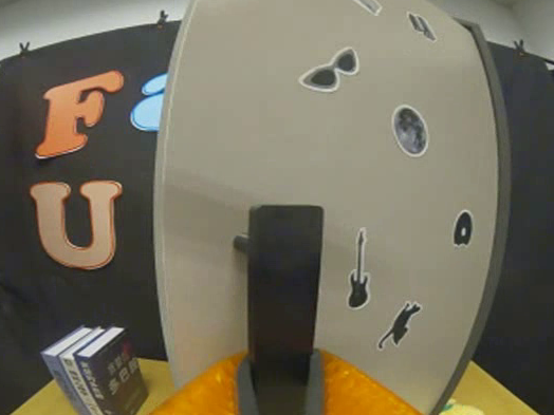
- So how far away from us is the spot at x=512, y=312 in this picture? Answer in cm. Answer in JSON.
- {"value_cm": 85.8}
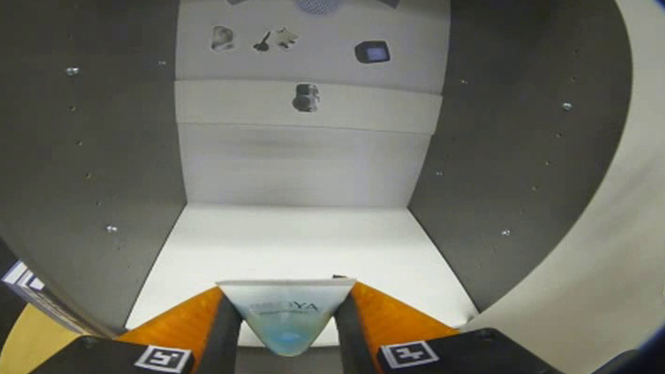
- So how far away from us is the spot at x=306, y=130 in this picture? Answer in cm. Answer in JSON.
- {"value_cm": 40.0}
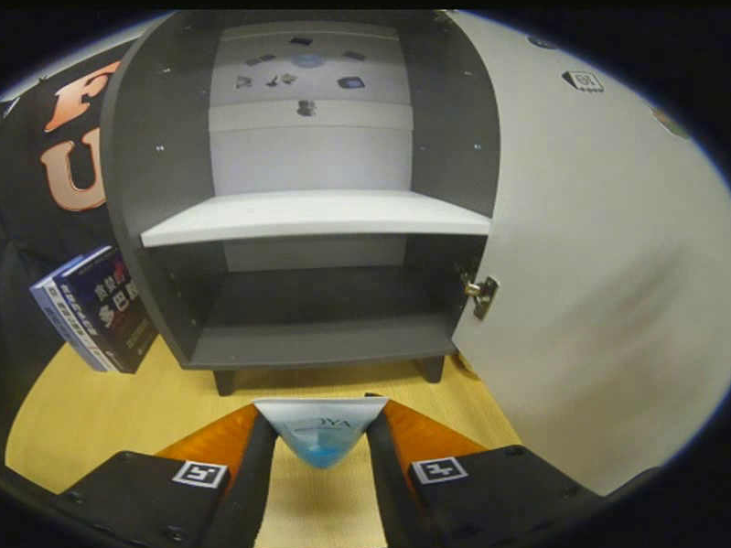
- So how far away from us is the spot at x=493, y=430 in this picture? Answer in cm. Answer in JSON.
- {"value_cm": 36.7}
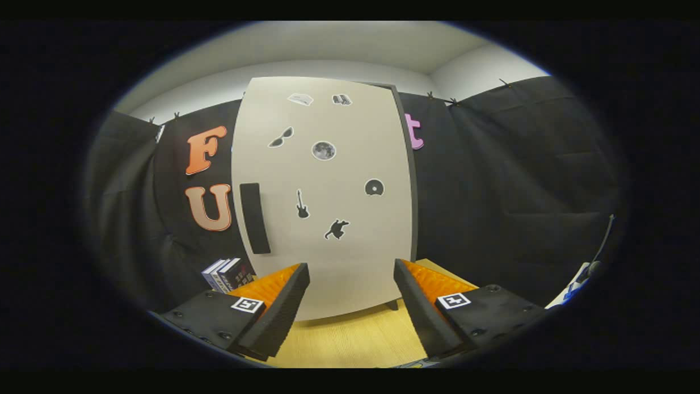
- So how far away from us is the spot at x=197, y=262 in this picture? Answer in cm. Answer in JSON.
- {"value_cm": 77.3}
